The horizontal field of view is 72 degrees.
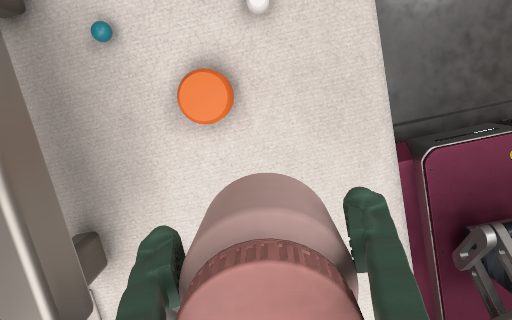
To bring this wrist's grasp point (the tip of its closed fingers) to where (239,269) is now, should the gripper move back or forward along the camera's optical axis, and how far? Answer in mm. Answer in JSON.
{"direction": "back", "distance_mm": 69}

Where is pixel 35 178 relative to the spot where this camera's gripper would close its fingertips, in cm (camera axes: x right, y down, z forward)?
(-21.9, -1.6, 17.3)

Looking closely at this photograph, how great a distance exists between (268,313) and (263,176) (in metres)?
0.080

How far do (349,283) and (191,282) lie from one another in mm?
56

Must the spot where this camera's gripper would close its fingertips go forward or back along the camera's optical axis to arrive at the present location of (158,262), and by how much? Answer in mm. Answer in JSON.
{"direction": "back", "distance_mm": 32}

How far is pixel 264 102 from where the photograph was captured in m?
0.472

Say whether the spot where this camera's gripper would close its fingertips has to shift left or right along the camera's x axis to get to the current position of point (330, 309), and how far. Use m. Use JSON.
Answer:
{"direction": "right", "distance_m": 0.018}

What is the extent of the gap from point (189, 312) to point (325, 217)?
0.217 ft

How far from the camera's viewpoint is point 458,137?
1.005m

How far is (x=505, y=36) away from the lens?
44.95 inches

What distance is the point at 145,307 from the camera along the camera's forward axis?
112mm

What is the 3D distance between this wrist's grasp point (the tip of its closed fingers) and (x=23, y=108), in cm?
30.4

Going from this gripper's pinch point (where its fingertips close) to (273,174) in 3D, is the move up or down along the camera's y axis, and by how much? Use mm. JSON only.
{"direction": "up", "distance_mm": 27}

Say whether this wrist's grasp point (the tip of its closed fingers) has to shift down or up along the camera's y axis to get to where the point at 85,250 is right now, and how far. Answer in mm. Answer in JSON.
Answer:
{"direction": "down", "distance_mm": 86}

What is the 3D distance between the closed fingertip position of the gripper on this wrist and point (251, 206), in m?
0.042

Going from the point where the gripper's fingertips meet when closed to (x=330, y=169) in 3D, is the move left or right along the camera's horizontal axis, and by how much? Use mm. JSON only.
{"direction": "right", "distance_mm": 100}

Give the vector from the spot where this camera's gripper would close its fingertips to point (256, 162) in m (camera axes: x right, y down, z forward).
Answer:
(-0.003, -0.031, 0.318)

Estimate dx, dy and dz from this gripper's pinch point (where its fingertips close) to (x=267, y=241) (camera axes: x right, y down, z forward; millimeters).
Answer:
(0, -8, -56)

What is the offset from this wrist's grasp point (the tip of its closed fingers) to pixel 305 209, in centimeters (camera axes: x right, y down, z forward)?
(1.6, -1.5, -3.4)

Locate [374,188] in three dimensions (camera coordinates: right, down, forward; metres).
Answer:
(0.166, 0.040, 0.492)
